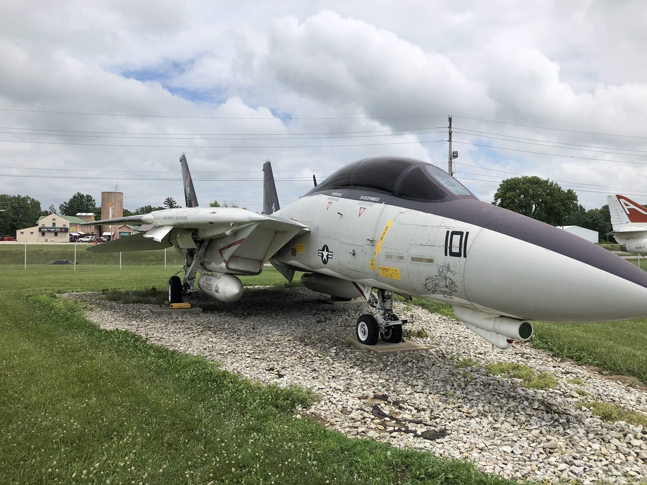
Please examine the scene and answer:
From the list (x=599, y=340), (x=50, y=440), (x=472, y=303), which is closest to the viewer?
(x=50, y=440)

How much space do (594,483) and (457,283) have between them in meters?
2.04

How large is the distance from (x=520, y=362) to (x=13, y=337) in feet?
27.2

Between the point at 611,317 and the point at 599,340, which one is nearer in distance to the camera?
the point at 611,317

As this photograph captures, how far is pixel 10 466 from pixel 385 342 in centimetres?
498

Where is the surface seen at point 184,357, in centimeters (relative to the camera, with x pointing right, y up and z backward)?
(-208, -171, -608)

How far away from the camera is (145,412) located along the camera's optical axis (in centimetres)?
393

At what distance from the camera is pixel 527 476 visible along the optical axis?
315cm

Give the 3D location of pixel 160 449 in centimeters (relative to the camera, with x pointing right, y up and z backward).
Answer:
(-132, -167, -329)

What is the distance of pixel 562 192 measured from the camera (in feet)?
176

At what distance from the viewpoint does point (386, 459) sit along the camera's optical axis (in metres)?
3.25

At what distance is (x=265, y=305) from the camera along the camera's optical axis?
1116 centimetres

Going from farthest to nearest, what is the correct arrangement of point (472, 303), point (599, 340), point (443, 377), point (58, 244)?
point (58, 244) → point (599, 340) → point (443, 377) → point (472, 303)

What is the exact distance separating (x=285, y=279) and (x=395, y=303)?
7.61m

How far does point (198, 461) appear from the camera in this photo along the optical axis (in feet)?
10.3

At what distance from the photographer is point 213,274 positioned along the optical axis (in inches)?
380

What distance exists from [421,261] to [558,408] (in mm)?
2173

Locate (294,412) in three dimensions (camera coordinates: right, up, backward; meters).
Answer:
(-0.31, -1.79, -4.28)

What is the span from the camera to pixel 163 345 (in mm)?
7070

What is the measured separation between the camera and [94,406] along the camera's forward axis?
4.01 meters

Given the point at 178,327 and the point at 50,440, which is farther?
the point at 178,327

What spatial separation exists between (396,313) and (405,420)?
19.0ft

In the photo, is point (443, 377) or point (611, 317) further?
point (443, 377)
